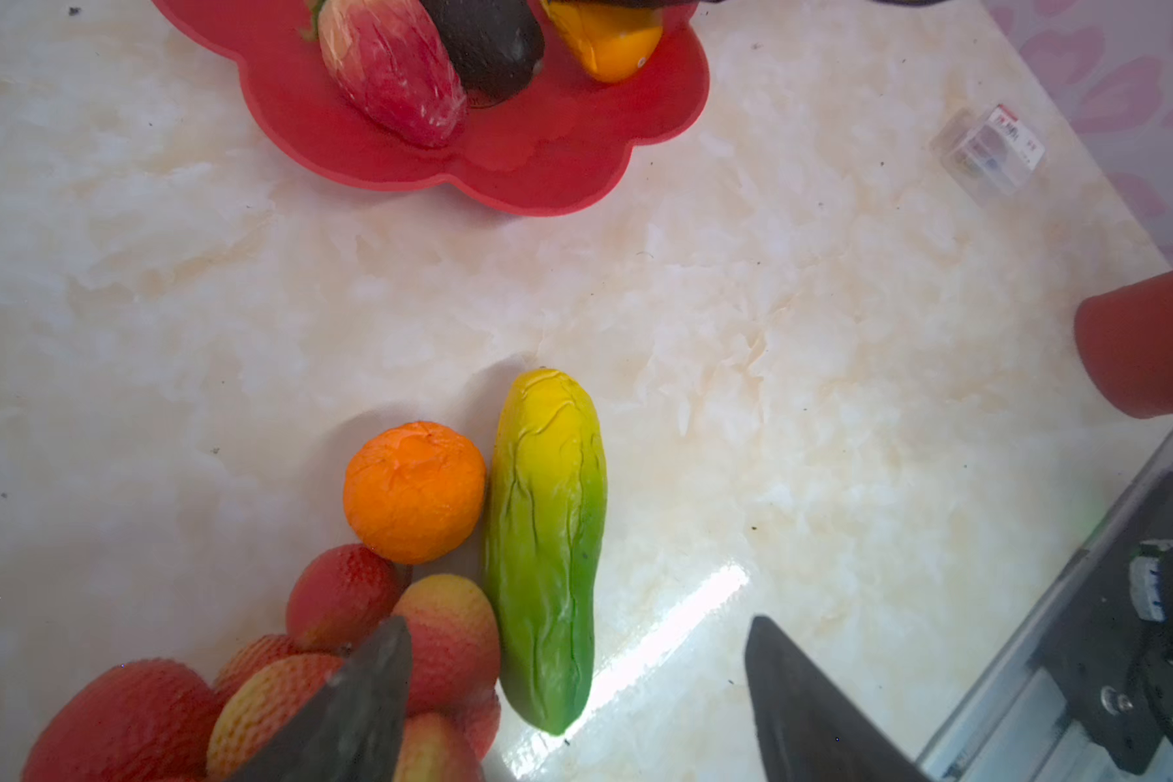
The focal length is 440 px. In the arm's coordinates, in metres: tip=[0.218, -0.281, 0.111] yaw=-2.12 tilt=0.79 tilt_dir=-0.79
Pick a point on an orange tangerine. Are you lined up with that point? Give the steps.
Orange tangerine: pixel (413, 491)
Where the gripper would land if lowered vertically: (530, 604)
Offset right in the image ≈ -0.041 m
Offset up in the image ≈ 0.035 m
Image right, in the arm's axes = (cos(yaw), sin(yaw)) = (cos(-2.12), sin(-2.12)) = (-0.522, -0.853)
Image up, in the arm's axes = (-sin(yaw), cos(yaw)) = (0.853, -0.522)
Move = offset right · image right + offset up · image up = -0.041 · (-0.522, -0.853) + 0.035 · (0.853, -0.522) = (0.051, 0.017) m
Goal = tip + move = (0.218, -0.281) + (0.051, 0.017) = (0.269, -0.264) m
Distance to move = √(0.051² + 0.017²) = 0.054 m
Lined up (within 0.02 m)? 0.054 ≥ 0.02, so no
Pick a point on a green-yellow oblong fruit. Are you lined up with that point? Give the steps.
Green-yellow oblong fruit: pixel (547, 542)
Where the gripper would land if lowered vertically: (530, 604)
Offset right in the image ≈ 0.005 m
Offset up in the image ≈ 0.018 m
Image right, in the arm's axes = (cos(yaw), sin(yaw)) = (cos(-2.12), sin(-2.12)) = (-0.522, -0.853)
Image up, in the arm's axes = (-sin(yaw), cos(yaw)) = (0.853, -0.522)
Move = offset right · image right + offset up · image up = 0.005 · (-0.522, -0.853) + 0.018 · (0.853, -0.522) = (0.013, -0.014) m
Goal = tip + move = (0.218, -0.281) + (0.013, -0.014) = (0.231, -0.295) m
Distance to move = √(0.013² + (-0.014)²) = 0.019 m
Lined up (within 0.02 m)? 0.019 < 0.02, so yes
